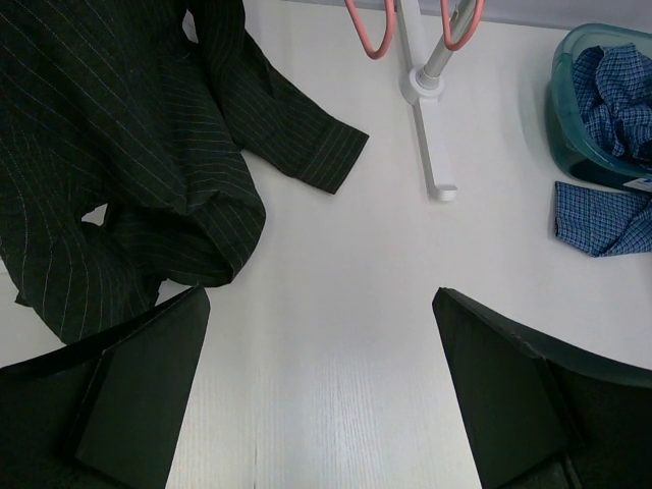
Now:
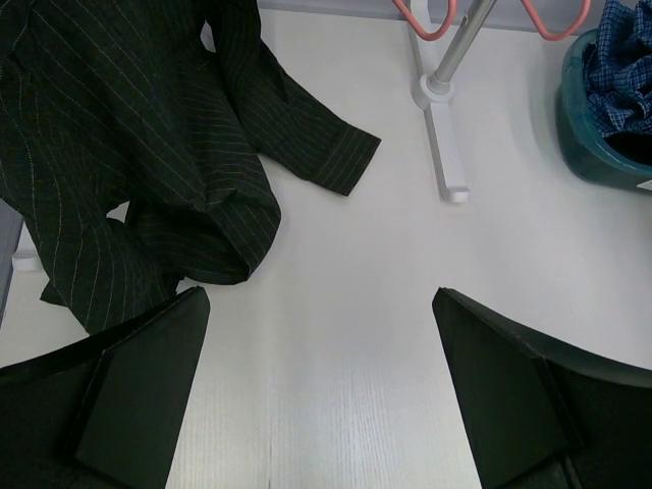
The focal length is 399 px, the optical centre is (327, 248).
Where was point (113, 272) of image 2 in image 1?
[88, 283]
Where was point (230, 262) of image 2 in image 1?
[214, 263]
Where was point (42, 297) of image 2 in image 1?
[17, 303]
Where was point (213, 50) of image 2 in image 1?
[195, 40]
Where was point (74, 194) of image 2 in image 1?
[42, 204]
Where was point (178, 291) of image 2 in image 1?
[164, 293]
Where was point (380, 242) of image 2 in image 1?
[367, 241]
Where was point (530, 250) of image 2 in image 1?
[517, 248]
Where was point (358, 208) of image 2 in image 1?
[345, 206]
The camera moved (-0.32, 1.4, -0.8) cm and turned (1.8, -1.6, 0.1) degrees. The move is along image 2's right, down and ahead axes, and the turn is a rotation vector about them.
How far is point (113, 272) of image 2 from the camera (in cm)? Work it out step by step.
Same point in image 1: (88, 283)
Lens distortion: small
Corrected for the turn = (88, 283) rotated by (-1.8, 1.6, -0.1) degrees = (102, 295)
Disparity in y = 295 - 272 = 23 px
Pixels from centre = 295 - 248 = 47 px
Depth = (focal length * move down - pixels from centre * move ahead) / disparity = (399 * 1.4 - 47 * (-0.8)) / 23 = (558.6 - (-37.6)) / 23 = 596.2 / 23 = 25.9 cm
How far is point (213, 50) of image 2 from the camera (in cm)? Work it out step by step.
Same point in image 1: (195, 40)
Lens distortion: small
Corrected for the turn = (195, 40) rotated by (-1.8, 1.6, -0.1) degrees = (209, 58)
Disparity in y = 58 - 50 = 8 px, too small to triangulate
Depth by eye: about 56.1 cm
